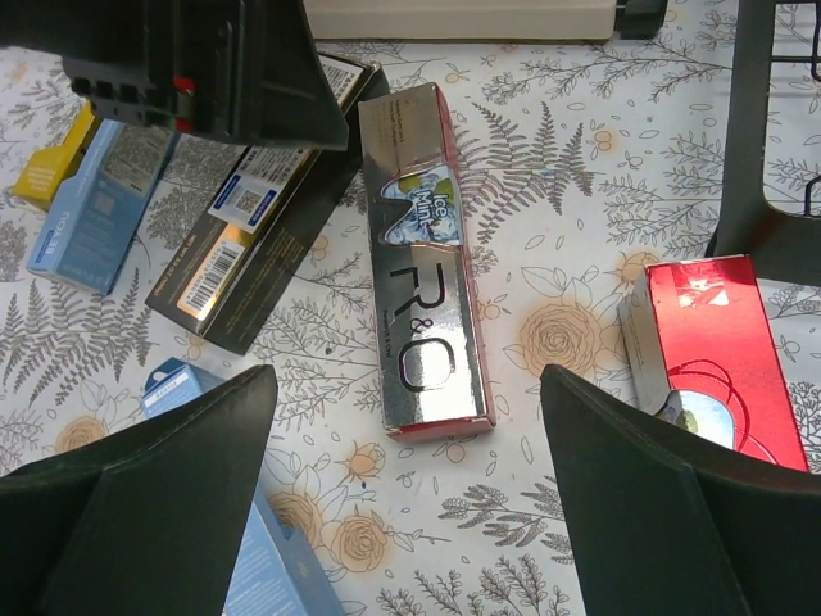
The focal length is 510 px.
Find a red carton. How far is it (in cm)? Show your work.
Location: (713, 347)
Opposite edges: (635, 393), (776, 355)
Apparent size = sqrt((776 - 635)^2 + (393 - 355)^2) = 146 px
Real size ≈ 5.7 cm
Depth = focal length * real size / apparent size = 510 * 5.7 / 146 = 19.9 cm
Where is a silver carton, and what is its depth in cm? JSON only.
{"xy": [423, 268], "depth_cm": 24.2}
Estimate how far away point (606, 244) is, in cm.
26.7
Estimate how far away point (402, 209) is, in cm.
25.6
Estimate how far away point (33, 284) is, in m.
0.359
